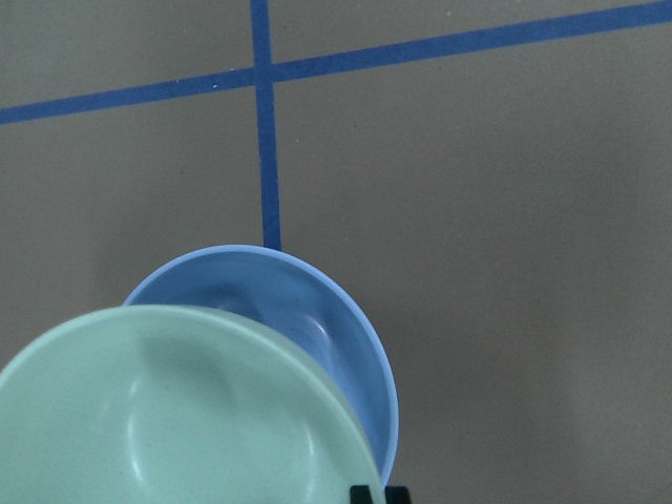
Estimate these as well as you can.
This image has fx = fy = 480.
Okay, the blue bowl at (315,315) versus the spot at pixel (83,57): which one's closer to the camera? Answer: blue bowl at (315,315)
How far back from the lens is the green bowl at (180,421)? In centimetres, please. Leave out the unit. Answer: 19.0
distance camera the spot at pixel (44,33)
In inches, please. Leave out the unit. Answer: 11.6
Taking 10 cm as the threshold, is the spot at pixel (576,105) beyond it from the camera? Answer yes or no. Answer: Yes
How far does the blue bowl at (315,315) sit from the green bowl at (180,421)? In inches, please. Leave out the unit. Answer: 3.1
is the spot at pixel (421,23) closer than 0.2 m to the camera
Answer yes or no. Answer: No
